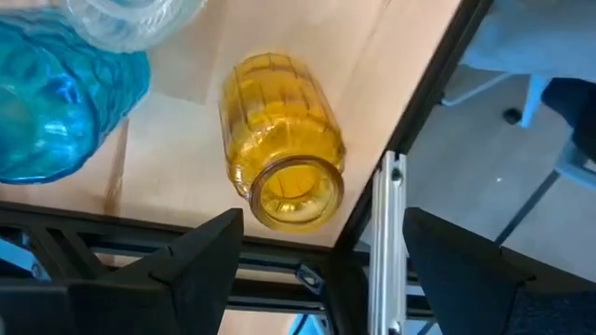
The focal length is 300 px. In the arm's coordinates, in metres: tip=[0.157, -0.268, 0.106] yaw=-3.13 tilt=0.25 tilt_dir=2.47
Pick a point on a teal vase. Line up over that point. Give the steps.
Teal vase: at (51, 103)
Where the gripper would land: (319, 203)
Gap right in the image ≈ -0.092 m
Gap up in the image ≈ 0.040 m
Image right, in the arm's axes = (cos(yaw), sin(yaw)) = (cos(-3.13), sin(-3.13)) = (-1.000, -0.012)
Image up, in the arm's axes = (-sin(yaw), cos(yaw)) = (0.012, -1.000)
Move = gap right × image right + gap up × image up = -0.092 × (-1.000, -0.012) + 0.040 × (0.012, -1.000) = (0.092, -0.039) m
New position = tip + move = (0.157, -0.268) + (0.092, -0.039) = (0.249, -0.307) m
Length of the move = √(0.092² + (-0.039)²) = 0.100 m
Lined up to begin with (within 0.02 m)? 0.100 ≥ 0.02, so no
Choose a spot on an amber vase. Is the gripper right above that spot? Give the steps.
Amber vase: at (280, 140)
Where the gripper would land: (319, 203)
Gap right in the image ≈ -0.013 m
Gap up in the image ≈ 0.023 m
Image right, in the arm's axes = (cos(yaw), sin(yaw)) = (cos(-3.13), sin(-3.13)) = (-1.000, -0.012)
Image up, in the arm's axes = (-sin(yaw), cos(yaw)) = (0.012, -1.000)
Move = gap right × image right + gap up × image up = -0.013 × (-1.000, -0.012) + 0.023 × (0.012, -1.000) = (0.013, -0.023) m
New position = tip + move = (0.157, -0.268) + (0.013, -0.023) = (0.170, -0.291) m
Length of the move = √(0.013² + (-0.023)²) = 0.026 m
Lined up (within 0.02 m)? 0.026 ≥ 0.02, so no
